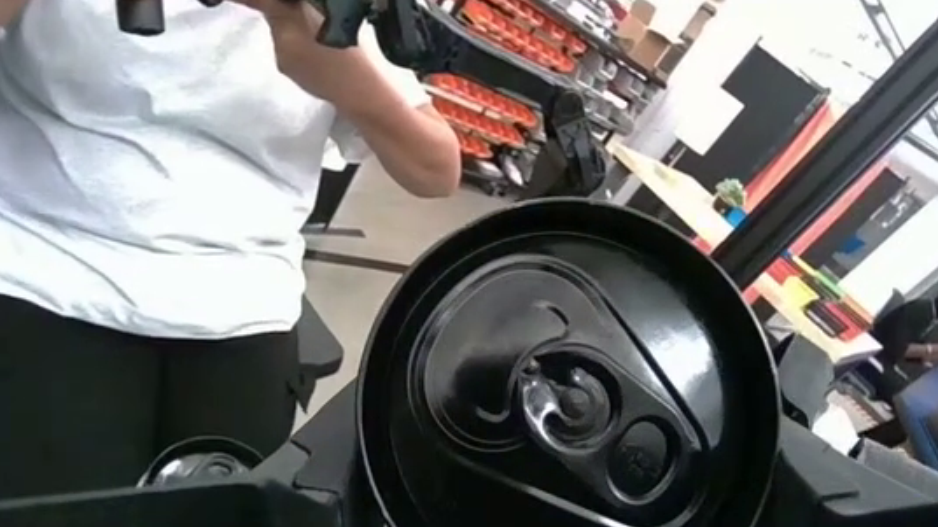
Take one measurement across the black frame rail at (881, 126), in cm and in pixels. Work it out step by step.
Physical size ≈ 3.8 cm
Endpoints: (857, 102), (895, 141)
Apparent size = sqrt((895 - 857)^2 + (141 - 102)^2) = 54 px
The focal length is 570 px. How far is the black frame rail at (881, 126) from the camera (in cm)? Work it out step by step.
Depth = focal length * physical size / apparent size = 570 * 3.8 / 54 = 40.1 cm
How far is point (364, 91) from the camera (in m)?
0.508
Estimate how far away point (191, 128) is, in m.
0.556
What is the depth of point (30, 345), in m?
0.550
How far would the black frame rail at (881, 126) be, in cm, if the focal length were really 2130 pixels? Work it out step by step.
Depth = focal length * physical size / apparent size = 2130 * 3.8 / 54 = 149.9 cm
